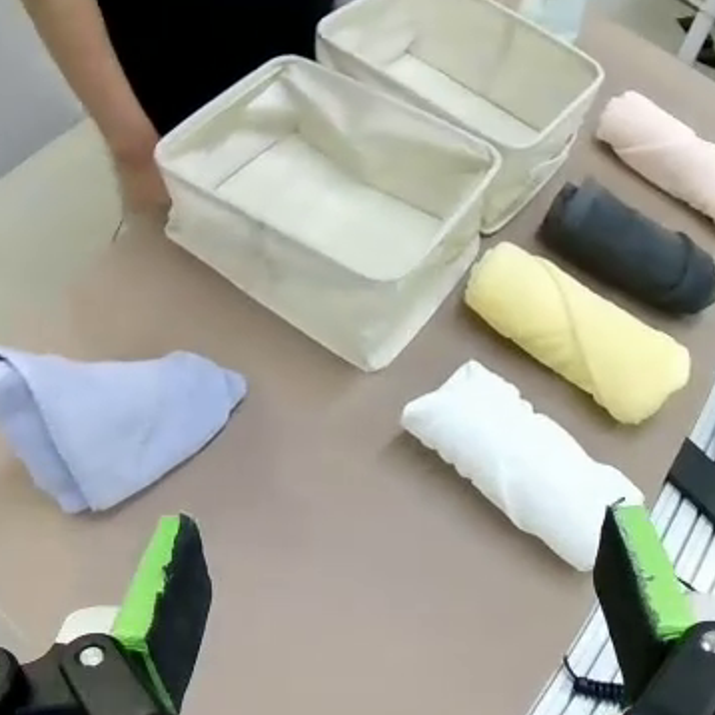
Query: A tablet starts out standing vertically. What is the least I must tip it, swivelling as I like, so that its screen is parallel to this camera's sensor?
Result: 60°.
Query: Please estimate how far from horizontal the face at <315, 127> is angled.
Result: 85°.
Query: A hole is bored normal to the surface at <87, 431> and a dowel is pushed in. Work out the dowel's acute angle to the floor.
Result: 23°.
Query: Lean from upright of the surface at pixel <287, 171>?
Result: 88°.
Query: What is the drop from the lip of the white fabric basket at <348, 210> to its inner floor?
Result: 12 centimeters.
